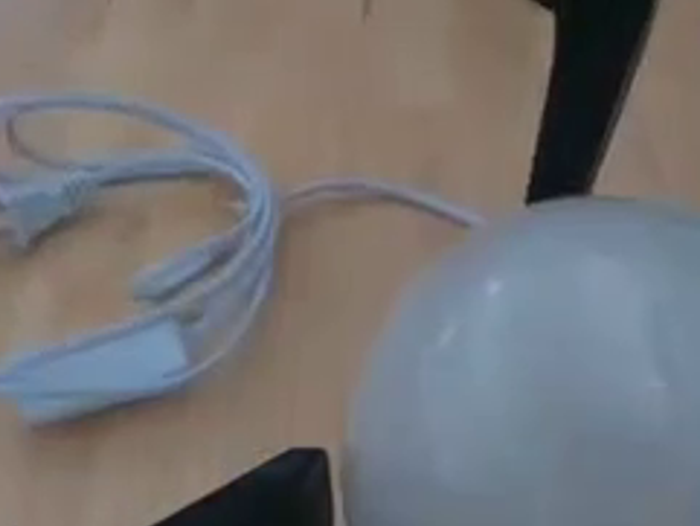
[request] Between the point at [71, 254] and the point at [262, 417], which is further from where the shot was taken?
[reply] the point at [71, 254]
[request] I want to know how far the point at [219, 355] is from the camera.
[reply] Somewhere near 14.2 in.
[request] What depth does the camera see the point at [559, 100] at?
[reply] 5.7 in, roughly.
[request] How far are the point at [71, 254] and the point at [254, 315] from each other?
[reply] Approximately 3.4 in.
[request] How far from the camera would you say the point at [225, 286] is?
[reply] Close to 14.9 in.
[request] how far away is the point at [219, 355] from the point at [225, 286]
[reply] My estimate is 1.2 in.
